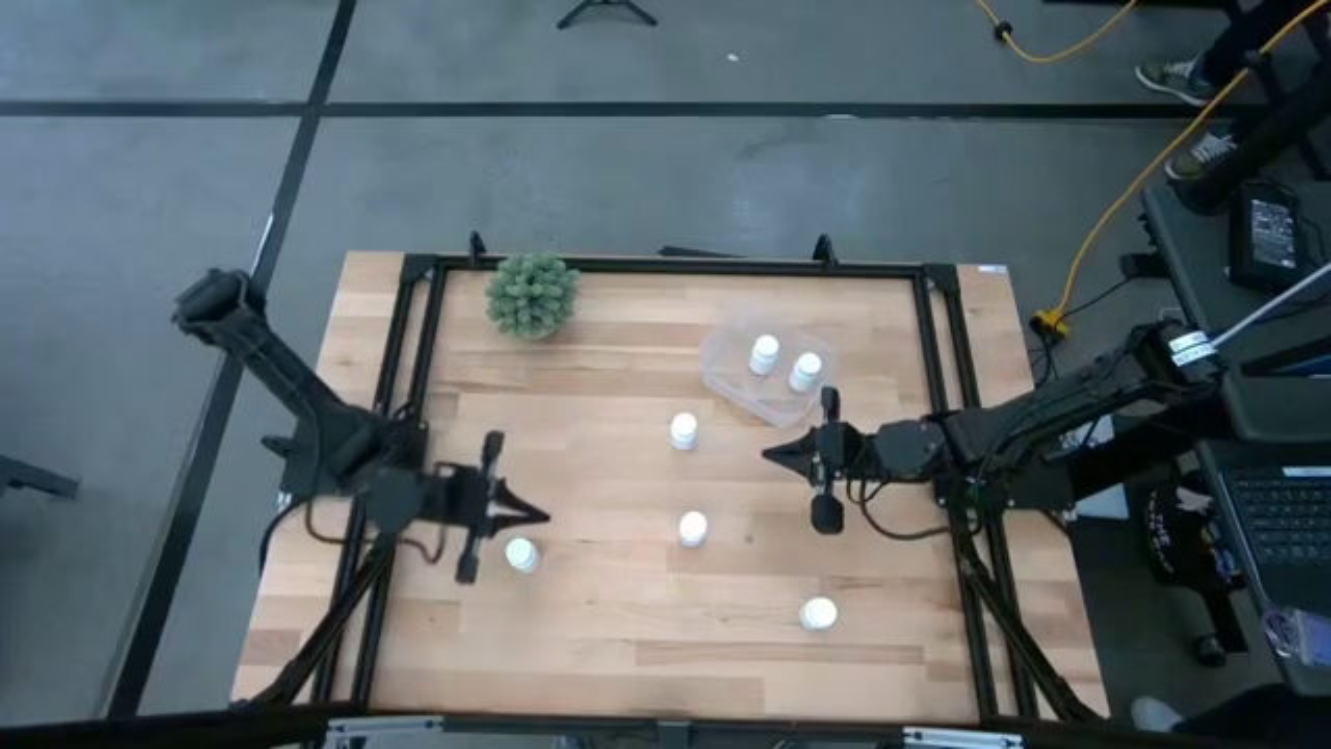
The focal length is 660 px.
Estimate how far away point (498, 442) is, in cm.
80.3
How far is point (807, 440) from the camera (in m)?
0.86
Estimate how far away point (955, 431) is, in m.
0.80
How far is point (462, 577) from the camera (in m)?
0.75
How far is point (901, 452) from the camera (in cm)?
74.6
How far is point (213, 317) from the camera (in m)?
0.77
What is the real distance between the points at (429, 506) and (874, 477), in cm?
53.9
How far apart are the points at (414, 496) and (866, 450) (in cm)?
53.3
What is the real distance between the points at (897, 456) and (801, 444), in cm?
15.1
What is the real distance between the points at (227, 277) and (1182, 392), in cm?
108.9
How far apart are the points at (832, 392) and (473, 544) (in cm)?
49.0
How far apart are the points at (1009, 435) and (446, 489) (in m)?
0.66
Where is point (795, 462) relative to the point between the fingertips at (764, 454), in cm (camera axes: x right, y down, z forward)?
3.6, 0.7, -3.2
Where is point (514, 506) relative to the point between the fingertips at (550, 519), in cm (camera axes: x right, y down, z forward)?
-3.9, -2.0, -2.3
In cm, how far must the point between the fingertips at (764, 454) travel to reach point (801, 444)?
5.5
